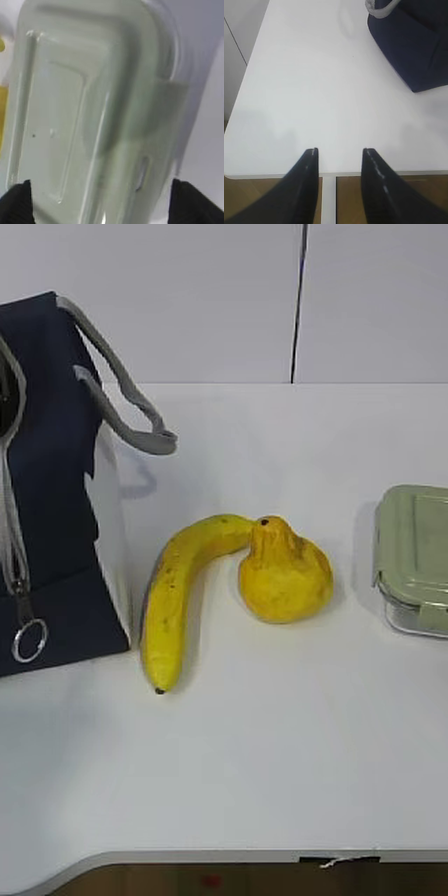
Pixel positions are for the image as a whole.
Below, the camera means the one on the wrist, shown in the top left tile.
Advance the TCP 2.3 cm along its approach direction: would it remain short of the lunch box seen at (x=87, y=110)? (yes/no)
Yes

